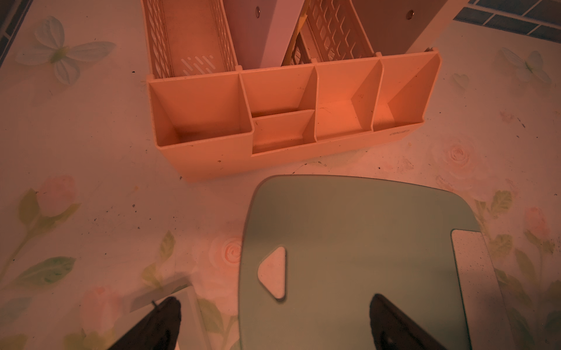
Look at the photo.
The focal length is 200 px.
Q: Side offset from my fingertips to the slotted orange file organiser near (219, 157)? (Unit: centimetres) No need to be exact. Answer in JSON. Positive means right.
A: {"right_cm": -6}
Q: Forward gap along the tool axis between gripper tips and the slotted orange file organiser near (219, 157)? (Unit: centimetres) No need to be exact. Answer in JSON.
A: {"value_cm": 13}
